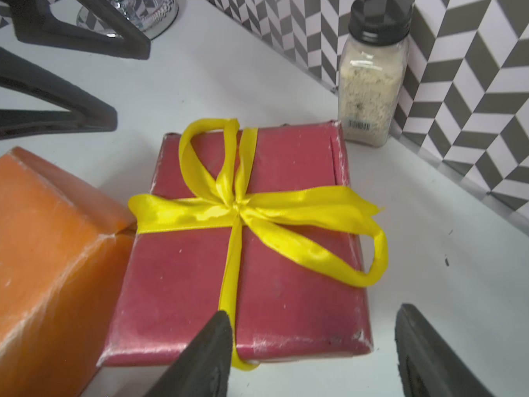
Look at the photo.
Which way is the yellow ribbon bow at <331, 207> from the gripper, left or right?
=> right
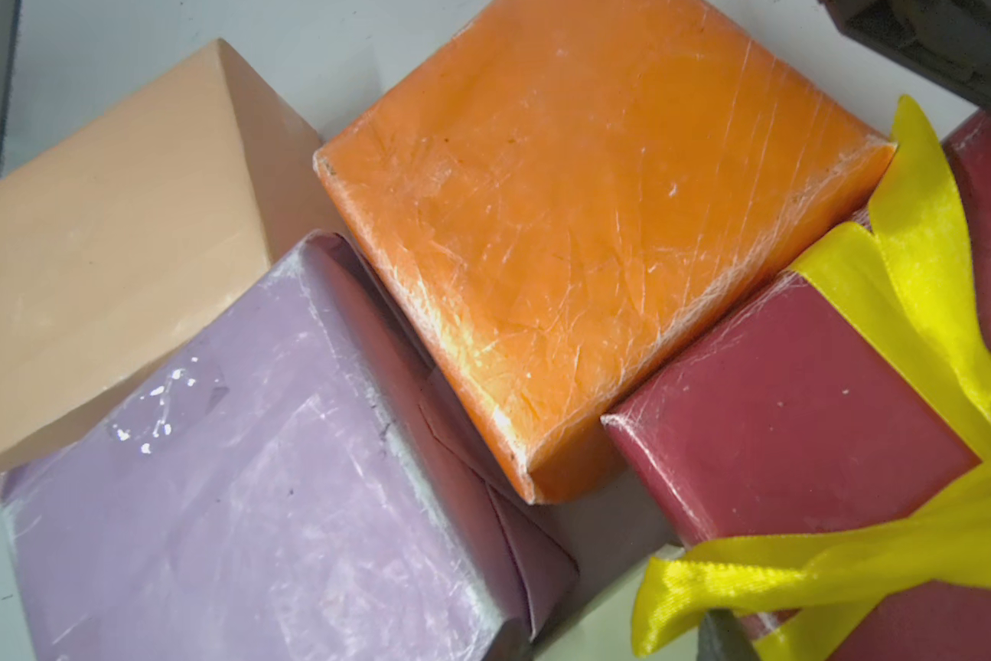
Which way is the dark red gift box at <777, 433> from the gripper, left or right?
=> right
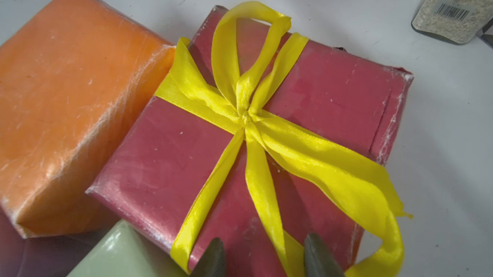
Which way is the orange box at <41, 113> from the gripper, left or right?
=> left
